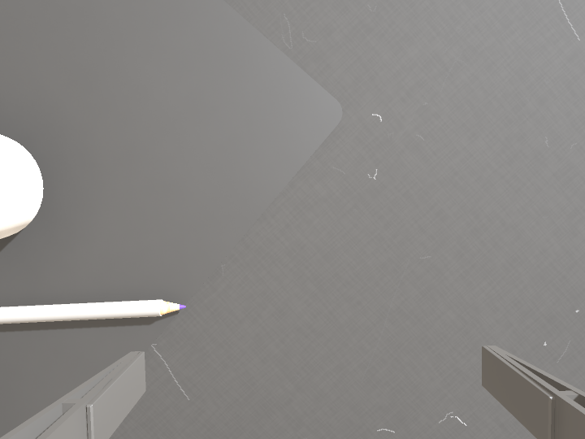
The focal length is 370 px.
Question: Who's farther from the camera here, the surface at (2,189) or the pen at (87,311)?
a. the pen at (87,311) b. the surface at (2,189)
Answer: a

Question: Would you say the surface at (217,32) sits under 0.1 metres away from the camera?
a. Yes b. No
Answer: b

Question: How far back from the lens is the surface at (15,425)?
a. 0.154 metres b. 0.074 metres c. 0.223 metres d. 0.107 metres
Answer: c

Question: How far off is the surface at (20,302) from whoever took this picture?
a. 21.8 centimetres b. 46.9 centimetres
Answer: a

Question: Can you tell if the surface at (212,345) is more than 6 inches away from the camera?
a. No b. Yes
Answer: b

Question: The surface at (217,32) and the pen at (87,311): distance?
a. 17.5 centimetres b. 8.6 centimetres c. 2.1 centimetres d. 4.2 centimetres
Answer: a

